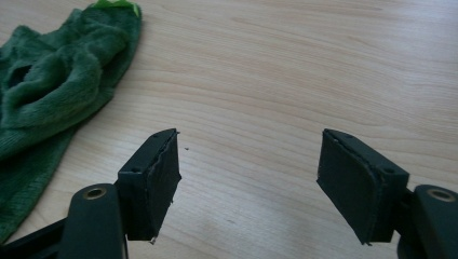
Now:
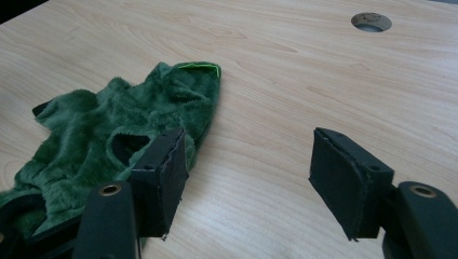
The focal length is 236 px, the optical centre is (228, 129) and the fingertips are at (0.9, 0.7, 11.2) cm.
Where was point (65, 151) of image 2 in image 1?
out of view
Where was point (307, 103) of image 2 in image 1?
[231, 31]
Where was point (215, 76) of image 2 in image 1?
[133, 13]
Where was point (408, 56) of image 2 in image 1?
out of view
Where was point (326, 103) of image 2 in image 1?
[250, 29]
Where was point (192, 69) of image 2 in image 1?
[107, 7]
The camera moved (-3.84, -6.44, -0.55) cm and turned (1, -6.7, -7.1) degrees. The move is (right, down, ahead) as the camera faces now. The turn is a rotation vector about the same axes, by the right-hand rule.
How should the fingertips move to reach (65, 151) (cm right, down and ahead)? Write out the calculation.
Match in image 1: out of view, so can't triangulate
Estimated depth ≈ 20.0 cm
Right of the camera ≈ -14.0 cm
Down from the camera ≈ 1.9 cm
Offset = (right, down, depth) − fingertips = (-14.0, 1.9, 20.0) − (0.9, 0.7, 11.2) = (-14.9, 1.2, 8.8) cm
If I closed now, would that point be between the fingertips? no
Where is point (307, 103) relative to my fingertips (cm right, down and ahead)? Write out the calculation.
Match in image 1: (231, 31)
Lens distortion: small
Corrected for the turn = (231, 31) rotated by (-1, 6.7, 7.1) degrees = (271, 38)
Parallax in y = 38 − 103 = -65 px
Pixels from centre = 38 − 129 = -91 px
Depth = (focal length × move down − pixels from centre × move ahead) / parallax = (236 × (-6.44) − (-91) × (-0.55)) / (-65) = (-1519.84 − 50.05) / (-65) = -1569.89 / (-65) = 24.2 cm
Right of the camera = (x − centre x) × depth / focal length = (307 − 228) × 24.2 / 236 = 8.1 cm
Down from the camera = (y − centre y) × depth / focal length = (103 − 129) × 24.2 / 236 = -2.7 cm
Offset = (right, down, depth) − fingertips = (8.1, -2.7, 24.2) − (0.9, 0.7, 11.2) = (7.2, -3.4, 13.0) cm
If I closed now, would that point be between the fingertips? no
